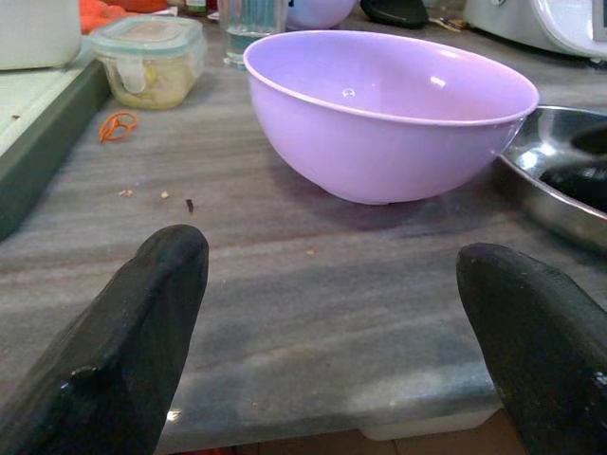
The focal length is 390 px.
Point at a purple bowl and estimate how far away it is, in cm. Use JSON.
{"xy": [384, 118], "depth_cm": 14.3}
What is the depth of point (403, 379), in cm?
12.8
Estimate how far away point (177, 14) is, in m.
0.531
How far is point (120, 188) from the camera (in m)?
0.202
